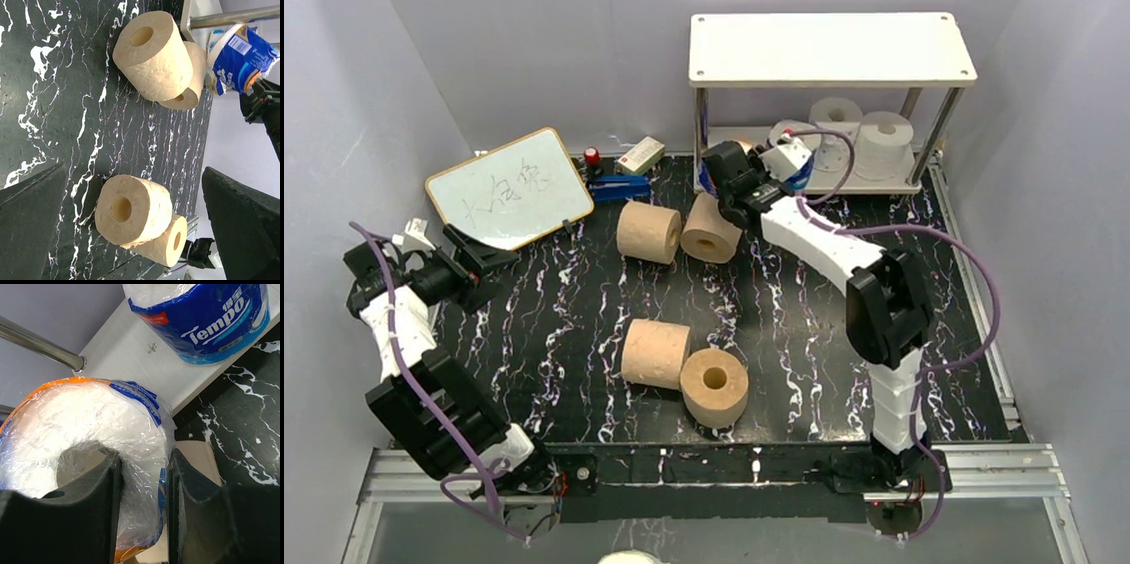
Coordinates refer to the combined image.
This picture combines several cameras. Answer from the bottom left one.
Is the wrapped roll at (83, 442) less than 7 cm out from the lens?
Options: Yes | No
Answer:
No
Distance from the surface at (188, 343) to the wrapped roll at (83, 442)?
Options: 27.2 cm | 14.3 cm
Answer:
14.3 cm
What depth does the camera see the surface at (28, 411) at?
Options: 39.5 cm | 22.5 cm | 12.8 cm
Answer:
12.8 cm
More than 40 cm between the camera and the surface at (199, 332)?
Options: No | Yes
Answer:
No
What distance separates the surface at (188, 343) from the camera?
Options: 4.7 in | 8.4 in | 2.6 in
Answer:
8.4 in
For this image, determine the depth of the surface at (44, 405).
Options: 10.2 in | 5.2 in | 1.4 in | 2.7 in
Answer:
5.2 in
